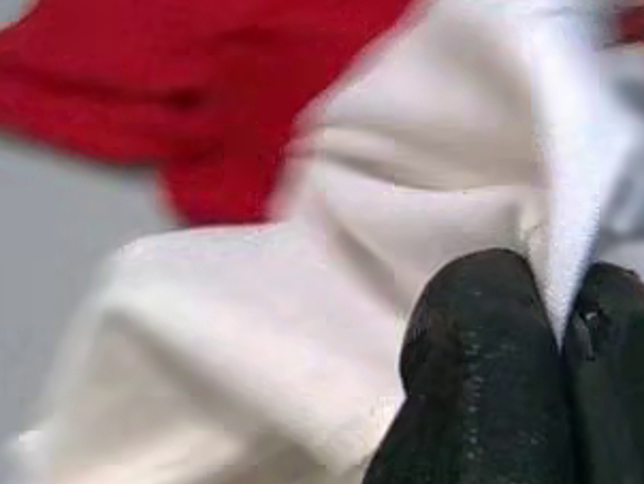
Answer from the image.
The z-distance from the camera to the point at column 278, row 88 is 36 centimetres.
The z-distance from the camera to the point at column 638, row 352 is 7 centimetres.
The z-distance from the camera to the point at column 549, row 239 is 8 centimetres.
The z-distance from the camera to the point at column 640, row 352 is 7 centimetres.
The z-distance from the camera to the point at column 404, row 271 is 13 centimetres.
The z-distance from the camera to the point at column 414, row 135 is 13 centimetres.
